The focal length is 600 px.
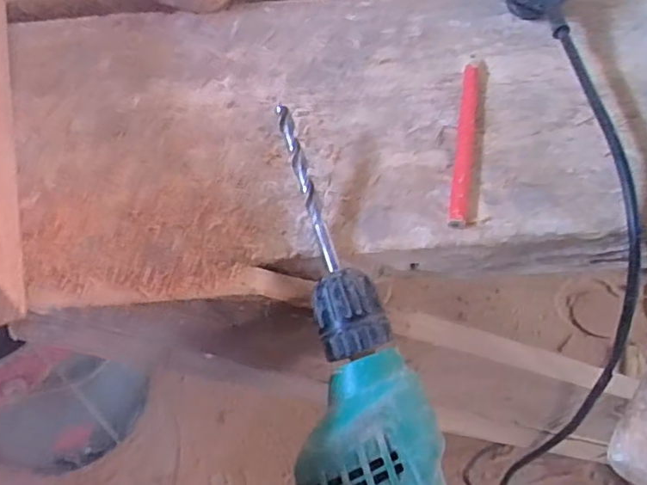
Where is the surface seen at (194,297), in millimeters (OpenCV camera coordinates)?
(-76, 32, 349)

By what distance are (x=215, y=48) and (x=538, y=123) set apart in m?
0.268

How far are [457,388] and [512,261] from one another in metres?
0.121

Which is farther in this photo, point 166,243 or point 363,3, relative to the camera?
point 363,3

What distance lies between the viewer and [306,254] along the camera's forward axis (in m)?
0.362

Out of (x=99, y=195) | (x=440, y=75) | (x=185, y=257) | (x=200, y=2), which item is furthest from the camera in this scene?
(x=200, y=2)

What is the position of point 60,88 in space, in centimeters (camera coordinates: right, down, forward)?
(-21.2, -12.4, 47.5)

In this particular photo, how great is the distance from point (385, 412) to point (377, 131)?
7.95 inches

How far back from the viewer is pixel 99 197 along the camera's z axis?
1.295 ft

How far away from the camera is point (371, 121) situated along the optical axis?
0.429m

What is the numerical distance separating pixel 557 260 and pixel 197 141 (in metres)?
0.256

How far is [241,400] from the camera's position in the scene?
1.030m

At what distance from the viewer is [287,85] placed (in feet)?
1.513

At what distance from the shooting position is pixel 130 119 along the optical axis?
0.444 meters

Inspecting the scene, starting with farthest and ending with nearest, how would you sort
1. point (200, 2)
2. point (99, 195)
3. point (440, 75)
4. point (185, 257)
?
point (200, 2), point (440, 75), point (99, 195), point (185, 257)

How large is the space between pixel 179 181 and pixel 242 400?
0.705 metres

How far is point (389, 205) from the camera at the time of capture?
380 mm

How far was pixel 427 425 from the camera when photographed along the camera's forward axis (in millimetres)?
312

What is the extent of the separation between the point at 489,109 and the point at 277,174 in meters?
0.160

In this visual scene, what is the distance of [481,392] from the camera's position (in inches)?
18.25

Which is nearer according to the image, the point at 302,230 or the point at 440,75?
the point at 302,230

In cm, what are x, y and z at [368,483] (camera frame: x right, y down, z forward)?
(2.3, 12.1, 29.9)

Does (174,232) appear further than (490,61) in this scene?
No
